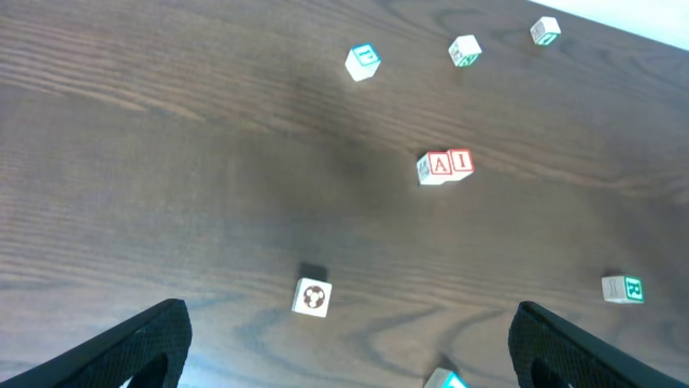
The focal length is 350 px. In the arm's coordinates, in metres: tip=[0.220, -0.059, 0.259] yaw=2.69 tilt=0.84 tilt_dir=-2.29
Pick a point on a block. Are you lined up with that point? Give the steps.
Block: at (362, 63)
Going straight down, the gripper lands at: (266, 319)
Error right in the picture ~ 0.088 m
Error up in the picture ~ 0.298 m
Picture right, in the arm's axes = (cos(yaw), sin(yaw)) = (cos(2.69), sin(2.69)) = (-0.900, 0.436)
Picture up, in the arm's axes = (-sin(yaw), cos(yaw)) = (-0.436, -0.900)
Move = error right * picture right + error up * picture up = 0.088 * (-0.900, 0.436) + 0.298 * (-0.436, -0.900) = (-0.209, -0.230) m
Goal = tip + move = (0.220, -0.059) + (-0.209, -0.230) = (0.011, -0.289) m
Length of the move = sqrt((-0.209)**2 + (-0.230)**2) = 0.311 m
Lined up (within 0.02 m)? 0.311 >= 0.02, so no
